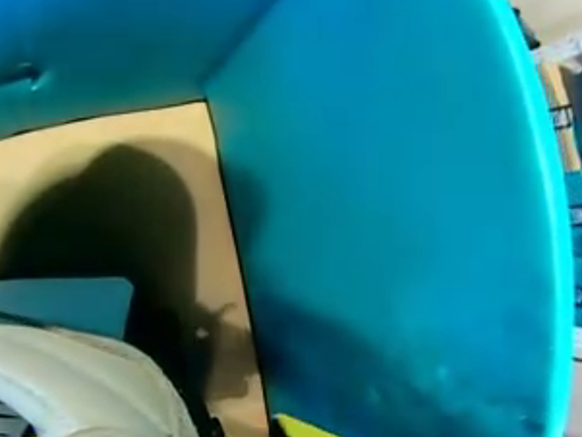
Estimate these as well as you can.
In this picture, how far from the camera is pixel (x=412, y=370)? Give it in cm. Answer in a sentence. The camera is 8.5 centimeters from pixel (x=412, y=370).
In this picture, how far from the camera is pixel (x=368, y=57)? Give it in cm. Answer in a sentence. The camera is 8.0 centimeters from pixel (x=368, y=57).
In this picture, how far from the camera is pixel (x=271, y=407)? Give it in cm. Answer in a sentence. The camera is 17.0 centimeters from pixel (x=271, y=407).
